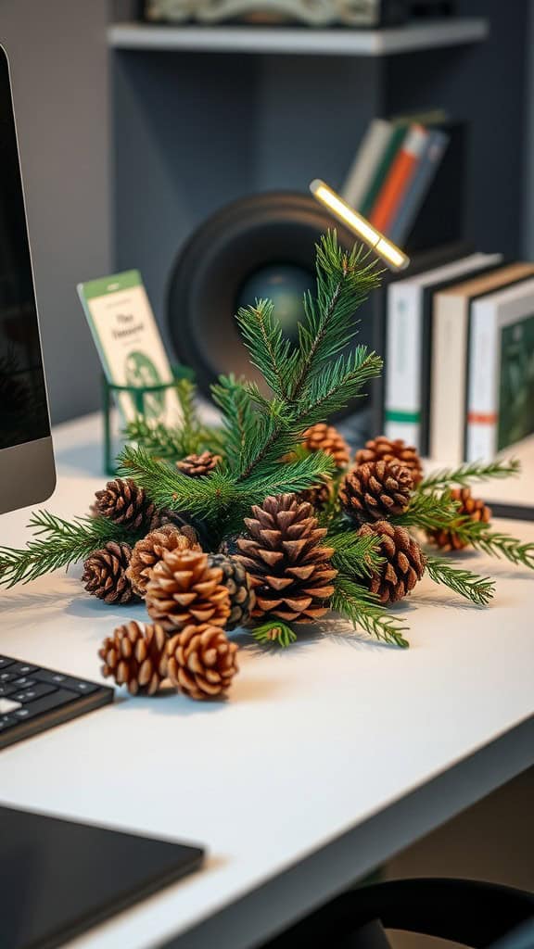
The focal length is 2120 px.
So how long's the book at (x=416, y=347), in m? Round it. It's about 0.19 metres long.
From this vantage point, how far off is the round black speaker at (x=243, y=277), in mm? Somewhere near 2382 millimetres.
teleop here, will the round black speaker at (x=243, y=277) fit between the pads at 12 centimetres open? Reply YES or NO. NO
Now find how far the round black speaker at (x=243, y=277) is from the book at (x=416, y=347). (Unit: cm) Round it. Somewhere around 23 centimetres.
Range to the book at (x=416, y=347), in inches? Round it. It's 89 inches away.
